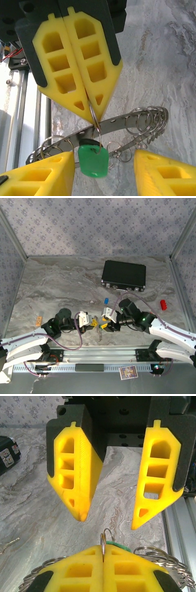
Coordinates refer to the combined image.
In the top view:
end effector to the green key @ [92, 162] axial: 1.0 centimetres.
